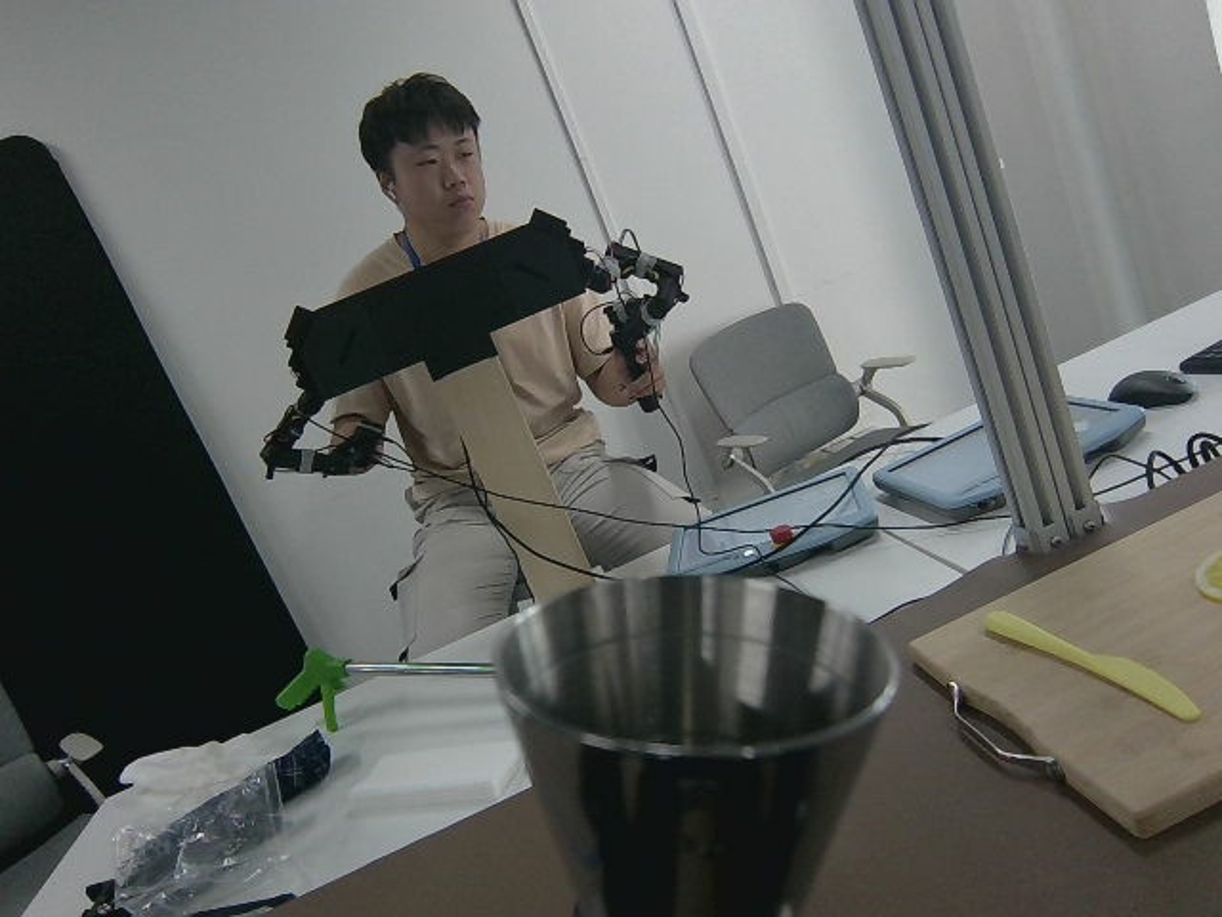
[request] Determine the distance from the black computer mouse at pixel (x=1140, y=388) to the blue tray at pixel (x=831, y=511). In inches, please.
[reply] 18.1
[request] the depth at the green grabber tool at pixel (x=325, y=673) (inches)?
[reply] 48.3
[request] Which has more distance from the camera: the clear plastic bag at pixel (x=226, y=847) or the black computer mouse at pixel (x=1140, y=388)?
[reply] black computer mouse
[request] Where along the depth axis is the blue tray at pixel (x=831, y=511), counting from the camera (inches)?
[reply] 47.9
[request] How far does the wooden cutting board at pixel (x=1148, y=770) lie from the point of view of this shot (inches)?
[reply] 18.4
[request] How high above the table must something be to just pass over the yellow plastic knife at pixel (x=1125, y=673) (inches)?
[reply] 0.8
